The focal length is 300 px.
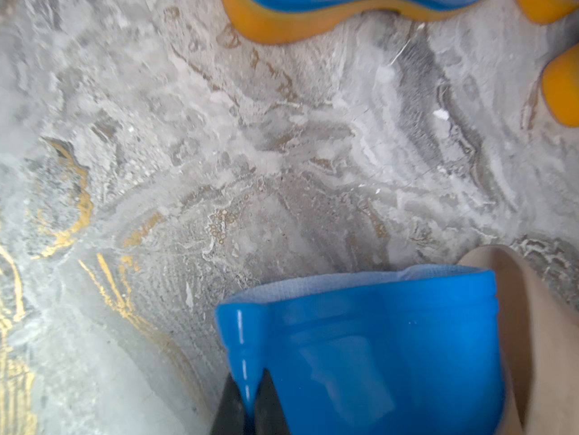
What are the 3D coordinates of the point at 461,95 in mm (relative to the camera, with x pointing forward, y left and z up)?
(242, -125, 84)

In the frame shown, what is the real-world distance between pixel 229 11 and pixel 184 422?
0.205m

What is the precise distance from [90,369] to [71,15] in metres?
0.164

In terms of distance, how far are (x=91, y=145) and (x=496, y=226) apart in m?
0.266

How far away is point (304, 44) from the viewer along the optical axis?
0.193 metres

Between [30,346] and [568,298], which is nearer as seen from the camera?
[30,346]

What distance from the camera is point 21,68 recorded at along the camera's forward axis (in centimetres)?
13.0

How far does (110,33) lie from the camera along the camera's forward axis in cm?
14.8

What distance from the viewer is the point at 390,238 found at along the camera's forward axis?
0.200 meters

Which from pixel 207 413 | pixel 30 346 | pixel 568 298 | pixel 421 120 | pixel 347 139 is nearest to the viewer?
pixel 30 346

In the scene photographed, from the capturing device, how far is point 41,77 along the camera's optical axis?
0.133m

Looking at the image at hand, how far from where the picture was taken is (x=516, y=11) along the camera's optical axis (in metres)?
0.278

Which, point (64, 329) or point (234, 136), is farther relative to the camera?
point (234, 136)

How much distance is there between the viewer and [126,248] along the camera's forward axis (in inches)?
5.47

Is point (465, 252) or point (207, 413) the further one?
point (465, 252)

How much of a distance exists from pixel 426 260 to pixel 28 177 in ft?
0.754

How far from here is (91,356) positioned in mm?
128

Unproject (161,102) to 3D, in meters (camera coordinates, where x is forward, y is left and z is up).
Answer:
(0.154, 0.070, 0.058)

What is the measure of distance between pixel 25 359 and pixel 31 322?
0.015 metres

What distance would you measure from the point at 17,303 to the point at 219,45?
0.160 meters

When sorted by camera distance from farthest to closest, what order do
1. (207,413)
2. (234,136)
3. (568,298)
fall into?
(568,298)
(234,136)
(207,413)

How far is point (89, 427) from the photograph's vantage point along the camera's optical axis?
0.409 ft

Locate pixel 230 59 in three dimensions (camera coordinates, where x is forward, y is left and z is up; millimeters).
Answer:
(172, 36, 86)
